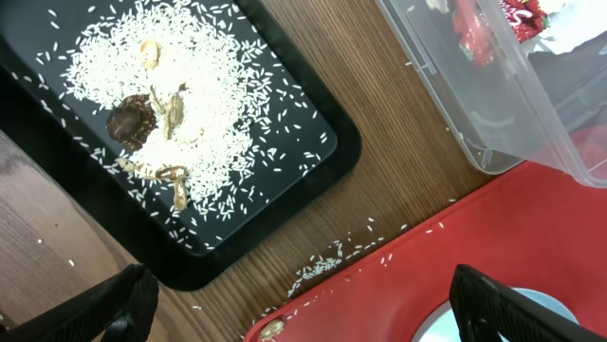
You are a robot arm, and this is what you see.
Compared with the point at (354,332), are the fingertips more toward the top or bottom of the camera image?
top
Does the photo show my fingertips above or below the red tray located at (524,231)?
below
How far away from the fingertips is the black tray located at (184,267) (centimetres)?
19.6 centimeters
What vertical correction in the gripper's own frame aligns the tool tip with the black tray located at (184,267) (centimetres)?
down by 11.4 centimeters
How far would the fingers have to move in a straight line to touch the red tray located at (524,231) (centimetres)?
29.4 centimeters
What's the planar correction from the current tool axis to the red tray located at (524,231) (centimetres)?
right by 21.4 centimeters and down by 10.9 centimeters
